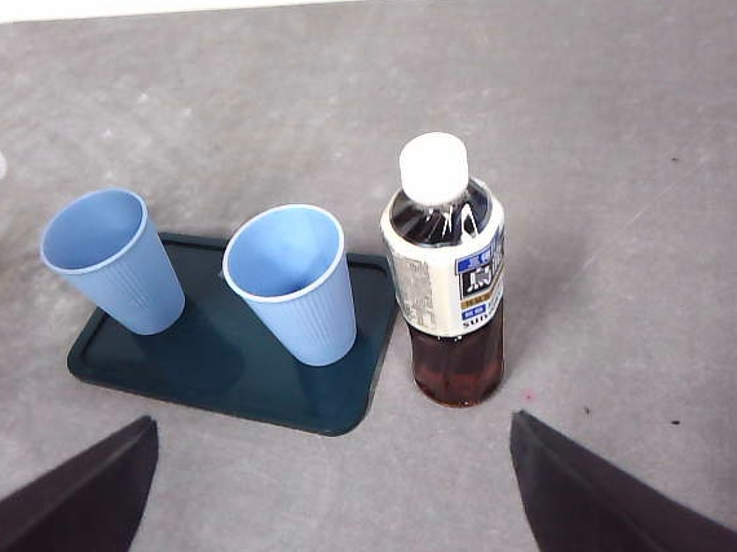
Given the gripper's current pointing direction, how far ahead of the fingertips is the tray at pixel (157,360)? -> 327 millimetres.
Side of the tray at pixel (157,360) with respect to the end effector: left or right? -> From what I can see, left.
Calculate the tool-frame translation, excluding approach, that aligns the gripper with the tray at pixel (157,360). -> The gripper should go 147 millimetres to the left and 155 millimetres down.
